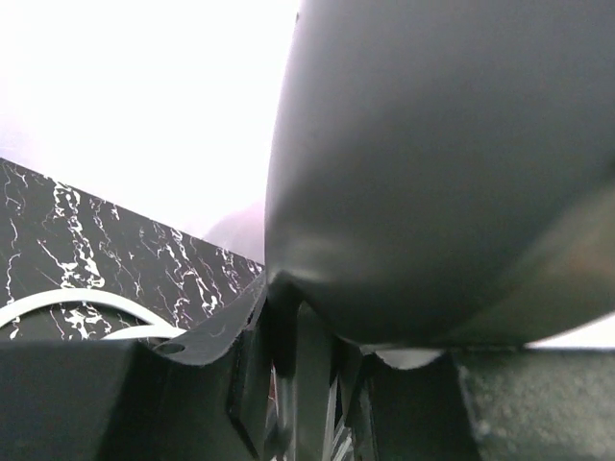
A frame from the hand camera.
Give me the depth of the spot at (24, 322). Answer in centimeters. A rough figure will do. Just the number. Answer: 36
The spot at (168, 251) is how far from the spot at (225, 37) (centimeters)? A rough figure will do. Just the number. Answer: 36
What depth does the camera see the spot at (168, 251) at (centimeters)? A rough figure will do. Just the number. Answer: 66
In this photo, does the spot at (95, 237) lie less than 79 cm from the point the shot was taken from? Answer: Yes
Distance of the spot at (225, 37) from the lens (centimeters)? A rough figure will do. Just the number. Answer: 56
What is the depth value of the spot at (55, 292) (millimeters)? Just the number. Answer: 398
